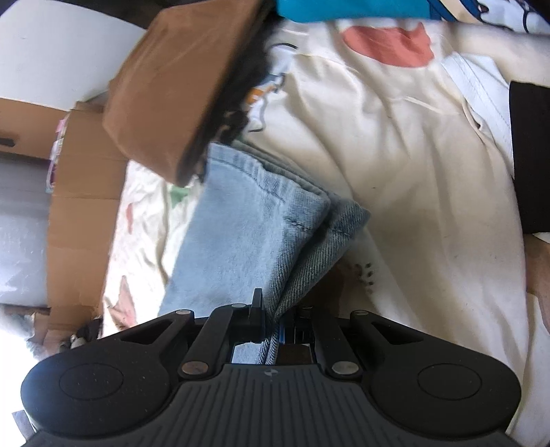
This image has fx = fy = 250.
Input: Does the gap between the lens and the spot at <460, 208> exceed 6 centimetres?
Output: Yes
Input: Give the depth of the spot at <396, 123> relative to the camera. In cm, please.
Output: About 15.5 centimetres.
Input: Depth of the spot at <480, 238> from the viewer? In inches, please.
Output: 4.5 inches.
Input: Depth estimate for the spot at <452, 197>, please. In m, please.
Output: Its depth is about 0.129 metres.
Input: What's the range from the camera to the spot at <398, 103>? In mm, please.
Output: 153 millimetres or so.
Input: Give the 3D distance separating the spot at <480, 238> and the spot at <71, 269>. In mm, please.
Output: It's about 905 millimetres.
